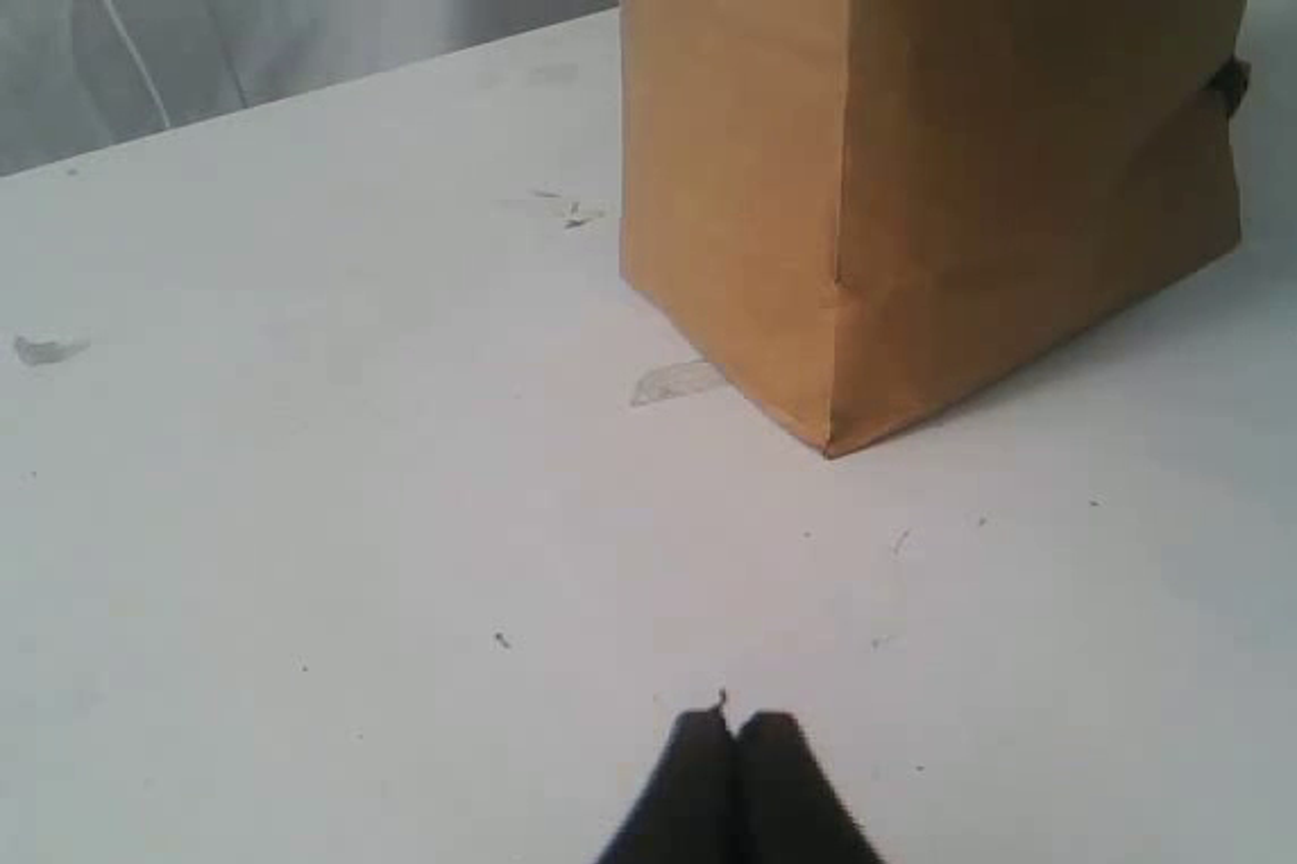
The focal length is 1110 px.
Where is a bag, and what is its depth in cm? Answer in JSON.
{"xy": [889, 198], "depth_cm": 32.4}
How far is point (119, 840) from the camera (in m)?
0.285
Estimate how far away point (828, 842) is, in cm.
8.9
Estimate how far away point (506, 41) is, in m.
0.722
